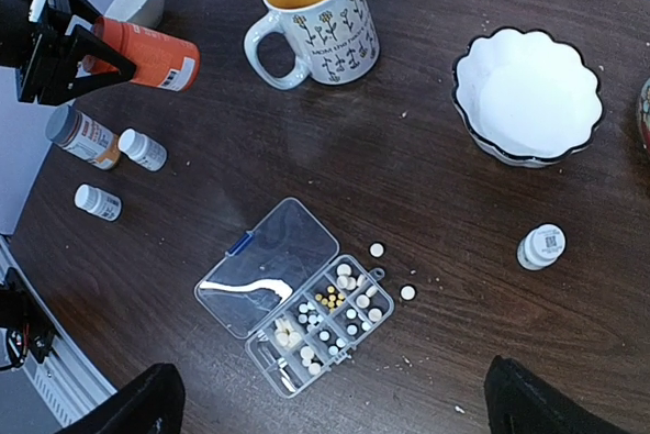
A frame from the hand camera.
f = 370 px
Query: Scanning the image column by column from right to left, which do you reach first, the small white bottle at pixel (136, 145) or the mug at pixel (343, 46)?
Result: the mug
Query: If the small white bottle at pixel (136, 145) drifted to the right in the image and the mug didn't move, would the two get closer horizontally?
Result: yes
